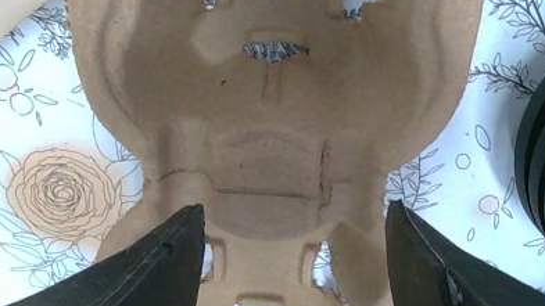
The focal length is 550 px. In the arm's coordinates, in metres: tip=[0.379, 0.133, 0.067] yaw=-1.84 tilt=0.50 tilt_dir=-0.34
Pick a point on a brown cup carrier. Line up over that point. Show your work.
Brown cup carrier: at (286, 147)
Where the gripper would land: (294, 199)
Offset right in the picture ≈ -0.002 m
Offset up in the picture ≈ 0.015 m
Picture right, in the arm's axes = (cos(yaw), sin(yaw)) = (cos(-1.84), sin(-1.84)) = (-0.266, -0.964)
Picture up, in the arm's axes = (-sin(yaw), cos(yaw)) = (0.964, -0.266)
Move = offset right · picture right + offset up · picture up = -0.002 · (-0.266, -0.964) + 0.015 · (0.964, -0.266) = (0.015, -0.002) m
New position = tip + move = (0.379, 0.133) + (0.015, -0.002) = (0.394, 0.131) m
Distance to move = √(0.015² + (-0.002)²) = 0.015 m
Lined up before moving (within 0.02 m)? 0.015 < 0.02, so yes
